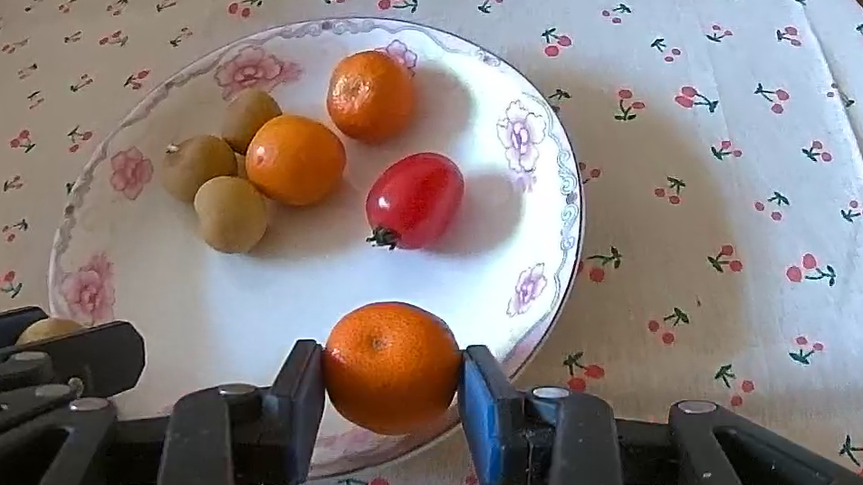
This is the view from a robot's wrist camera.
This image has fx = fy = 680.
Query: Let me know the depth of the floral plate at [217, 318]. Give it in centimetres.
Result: 23.2 cm
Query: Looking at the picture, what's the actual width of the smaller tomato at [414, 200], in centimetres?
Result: 3.1 cm
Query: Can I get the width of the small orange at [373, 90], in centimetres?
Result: 3.2 cm
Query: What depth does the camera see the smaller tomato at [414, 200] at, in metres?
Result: 0.221 m
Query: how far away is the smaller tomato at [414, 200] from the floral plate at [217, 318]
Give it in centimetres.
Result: 8.2 cm
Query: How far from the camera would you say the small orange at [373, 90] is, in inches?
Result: 9.6 in
